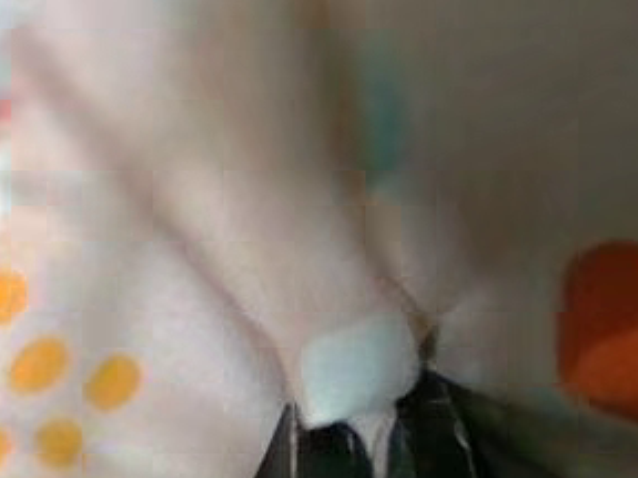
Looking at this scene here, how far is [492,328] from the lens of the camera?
0.088 m

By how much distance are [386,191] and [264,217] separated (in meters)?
0.012

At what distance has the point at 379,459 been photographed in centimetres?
8.6

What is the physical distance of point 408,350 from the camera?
8.8cm

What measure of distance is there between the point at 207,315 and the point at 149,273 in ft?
0.033

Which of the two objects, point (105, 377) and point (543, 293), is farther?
point (105, 377)

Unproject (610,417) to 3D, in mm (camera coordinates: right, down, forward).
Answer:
(26, 16, 81)

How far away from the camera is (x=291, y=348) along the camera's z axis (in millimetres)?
89

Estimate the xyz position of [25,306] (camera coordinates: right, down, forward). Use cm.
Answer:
(-4.0, 0.9, 12.3)

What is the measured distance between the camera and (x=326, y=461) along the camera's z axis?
0.083 metres

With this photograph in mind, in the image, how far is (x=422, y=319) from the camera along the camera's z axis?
0.295ft

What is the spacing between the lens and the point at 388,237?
88 millimetres

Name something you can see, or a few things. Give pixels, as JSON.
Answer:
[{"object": "pillow", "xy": [249, 78]}]

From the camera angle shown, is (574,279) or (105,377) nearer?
(574,279)

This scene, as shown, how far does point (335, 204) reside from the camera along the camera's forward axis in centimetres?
8.7

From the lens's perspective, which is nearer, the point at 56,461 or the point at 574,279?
the point at 574,279
